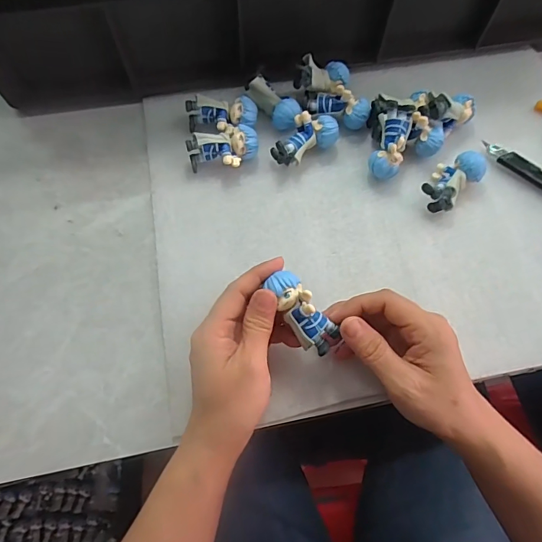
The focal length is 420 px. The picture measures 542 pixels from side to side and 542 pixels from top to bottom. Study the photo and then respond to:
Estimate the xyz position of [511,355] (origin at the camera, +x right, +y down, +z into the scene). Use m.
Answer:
(0.187, 0.066, 0.326)

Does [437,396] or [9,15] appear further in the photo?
[9,15]

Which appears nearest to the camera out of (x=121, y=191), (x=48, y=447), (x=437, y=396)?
(x=437, y=396)

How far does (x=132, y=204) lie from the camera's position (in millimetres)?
373

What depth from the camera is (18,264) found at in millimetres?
352

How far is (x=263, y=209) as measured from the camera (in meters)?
0.368

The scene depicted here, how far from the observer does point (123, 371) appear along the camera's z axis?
321mm

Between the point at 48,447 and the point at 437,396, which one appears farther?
the point at 48,447

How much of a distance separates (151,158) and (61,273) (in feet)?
0.419

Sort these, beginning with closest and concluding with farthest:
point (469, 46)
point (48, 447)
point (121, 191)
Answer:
point (48, 447) < point (121, 191) < point (469, 46)

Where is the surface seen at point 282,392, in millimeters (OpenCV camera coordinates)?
(9, 90, 310)

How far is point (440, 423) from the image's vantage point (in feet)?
0.860

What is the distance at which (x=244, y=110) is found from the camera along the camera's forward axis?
1.238ft

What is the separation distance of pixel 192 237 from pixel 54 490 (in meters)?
0.842

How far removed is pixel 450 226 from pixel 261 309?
0.200 m

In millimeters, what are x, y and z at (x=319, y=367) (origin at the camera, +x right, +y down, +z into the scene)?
(37, 73, 314)

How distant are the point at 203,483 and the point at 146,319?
13.4cm

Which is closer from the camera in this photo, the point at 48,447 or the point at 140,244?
the point at 48,447

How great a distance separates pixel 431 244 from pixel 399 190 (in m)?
0.057

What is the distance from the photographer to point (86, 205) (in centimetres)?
37.2

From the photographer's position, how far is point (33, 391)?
313 millimetres

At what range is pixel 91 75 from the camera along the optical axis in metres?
0.382

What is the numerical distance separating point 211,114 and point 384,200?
0.570 ft
